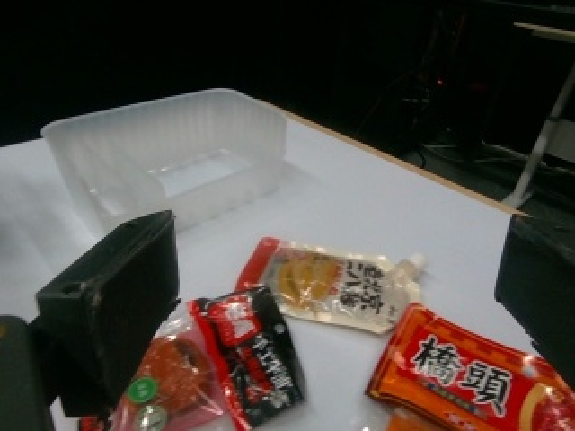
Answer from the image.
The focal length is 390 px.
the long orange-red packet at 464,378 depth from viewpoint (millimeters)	273
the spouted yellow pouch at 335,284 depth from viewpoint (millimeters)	340
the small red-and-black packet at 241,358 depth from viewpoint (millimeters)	281
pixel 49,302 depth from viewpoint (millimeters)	62
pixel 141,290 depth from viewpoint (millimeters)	77
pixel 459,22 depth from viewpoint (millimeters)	1839
